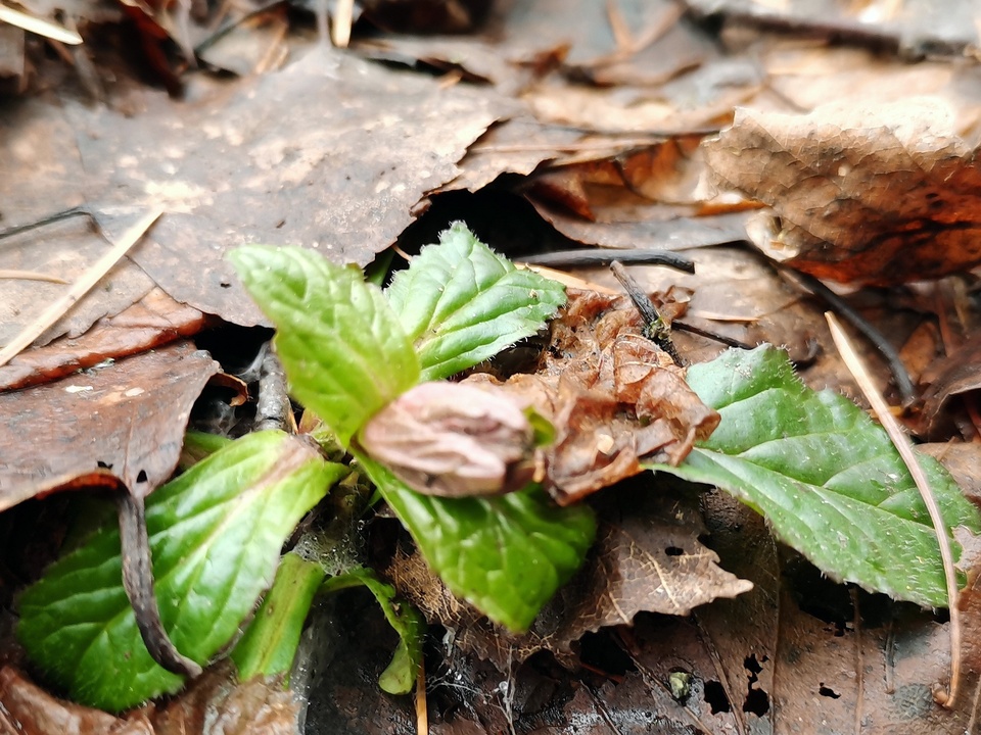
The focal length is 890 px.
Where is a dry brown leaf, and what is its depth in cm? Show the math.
Position in the image: (233, 176)
Endpoints: (4, 221), (511, 106)
Apparent size = sqrt((511 - 4)^2 + (221 - 106)^2) = 520 px
Real size: about 7.2 cm
Distance from the camera = focal length * real size / apparent size = 890 * 7.2 / 520 = 12.3 cm
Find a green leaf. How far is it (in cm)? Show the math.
Position in the image: (189, 570)
Endpoints: (51, 677), (315, 453)
Apparent size = sqrt((315 - 51)^2 + (677 - 453)^2) = 346 px
Real size: about 3.3 cm
Distance from the camera = focal length * real size / apparent size = 890 * 3.3 / 346 = 8.5 cm
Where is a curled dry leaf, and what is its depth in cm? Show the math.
Position in the image: (607, 398)
Endpoints: (570, 292), (640, 470)
Apparent size = sqrt((640 - 570)^2 + (470 - 292)^2) = 191 px
Real size: about 1.9 cm
Distance from the camera = focal length * real size / apparent size = 890 * 1.9 / 191 = 8.9 cm
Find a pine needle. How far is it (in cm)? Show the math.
Position in the image: (926, 495)
Endpoints: (828, 311), (956, 697)
Apparent size = sqrt((956 - 828)^2 + (697 - 311)^2) = 407 px
Real size: about 4.5 cm
Distance from the camera = focal length * real size / apparent size = 890 * 4.5 / 407 = 9.8 cm
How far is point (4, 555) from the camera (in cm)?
8.7
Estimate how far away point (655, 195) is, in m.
0.14
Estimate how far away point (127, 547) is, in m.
0.08
